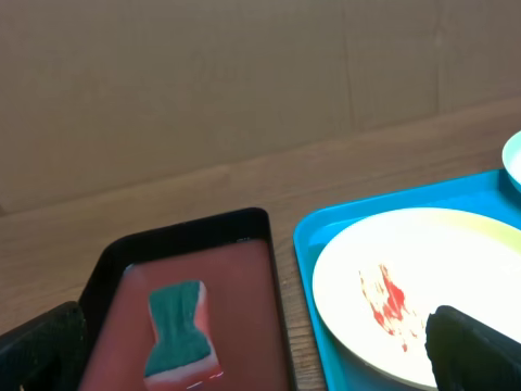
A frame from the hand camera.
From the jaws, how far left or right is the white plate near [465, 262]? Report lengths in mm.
right: 181
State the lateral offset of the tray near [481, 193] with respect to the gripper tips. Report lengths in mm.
right: 248
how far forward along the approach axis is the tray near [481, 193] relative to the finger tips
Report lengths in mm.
279
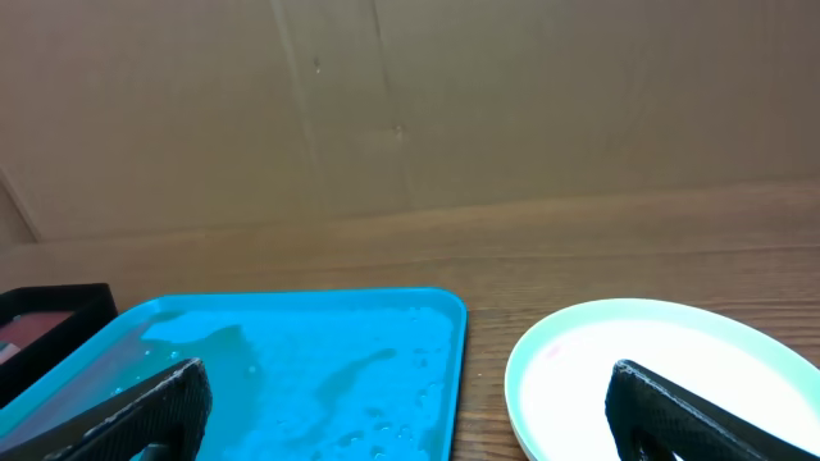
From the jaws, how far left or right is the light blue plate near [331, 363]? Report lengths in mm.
left: 68
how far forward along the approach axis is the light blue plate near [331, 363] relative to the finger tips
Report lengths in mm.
215
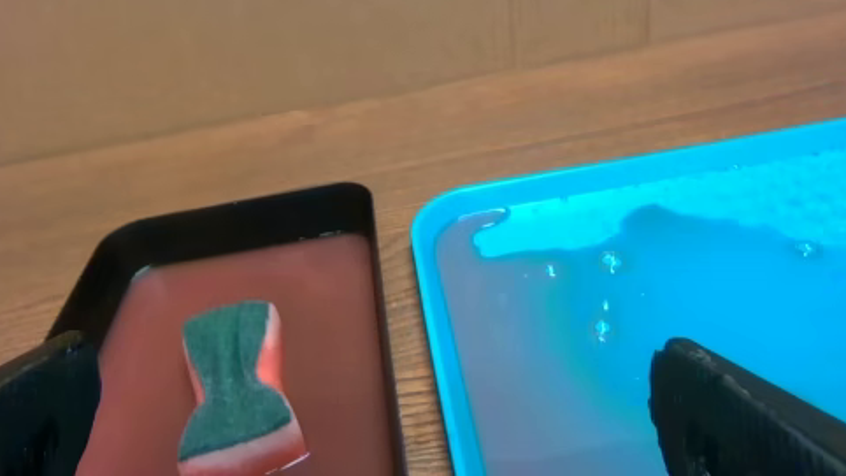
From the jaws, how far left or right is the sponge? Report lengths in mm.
left: 58
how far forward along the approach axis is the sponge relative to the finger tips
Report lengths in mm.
99
